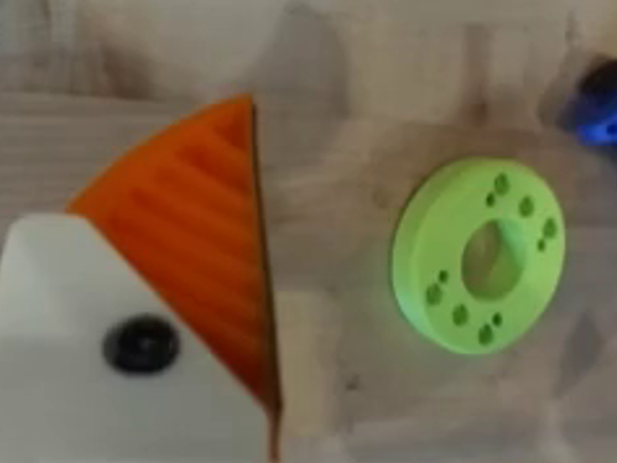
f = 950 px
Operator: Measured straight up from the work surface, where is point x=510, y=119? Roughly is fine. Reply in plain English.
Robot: It's 0.00 meters up.
